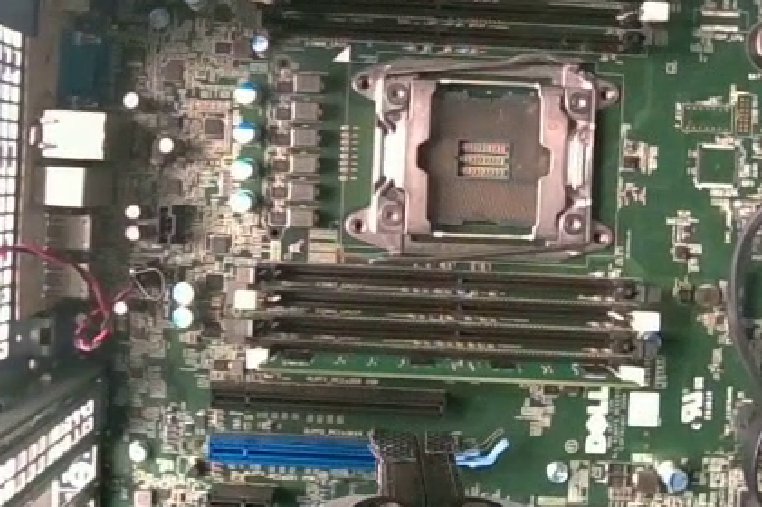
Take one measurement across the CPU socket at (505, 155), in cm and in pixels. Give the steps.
True span ≈ 8.4 cm
Edge pixels: (374, 154), (593, 157)
Span in pixels = √((593 - 374)² + (157 - 154)²) = 219 px
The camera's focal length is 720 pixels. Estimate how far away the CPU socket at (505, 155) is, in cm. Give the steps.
Depth = focal length · true span / span in pixels = 720 · 8.4 / 219 = 27.6 cm
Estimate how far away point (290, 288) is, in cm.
27.7
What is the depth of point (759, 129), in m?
0.280
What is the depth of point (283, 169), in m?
0.279
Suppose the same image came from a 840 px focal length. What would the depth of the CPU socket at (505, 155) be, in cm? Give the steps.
Depth = focal length · true span / span in pixels = 840 · 8.4 / 219 = 32.2 cm
